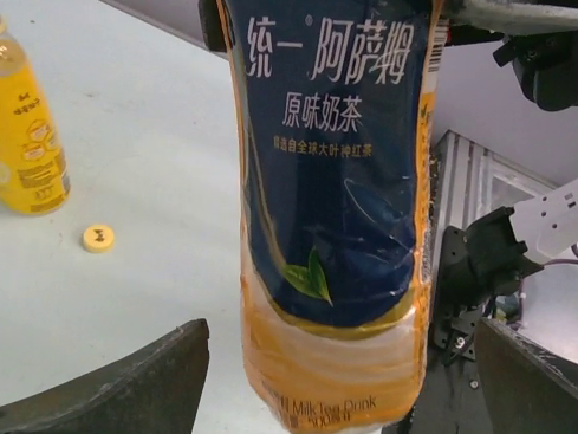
Is the gripper going to be short of the yellow cap @ (97,237) even after moving 0.52 metres in the direction it points? Write 1 for yes and 0 for no.
Answer: 0
Tell me the sideways distance I'd have to cover to line up with the yellow cap @ (97,237). No need to be exact.
Answer: 0.26 metres to the left.
Determine whether the tall yellow bottle @ (10,121) is within 0.6 metres of the end-effector fingertips. Write 1 for yes and 0 for no.
Answer: 1
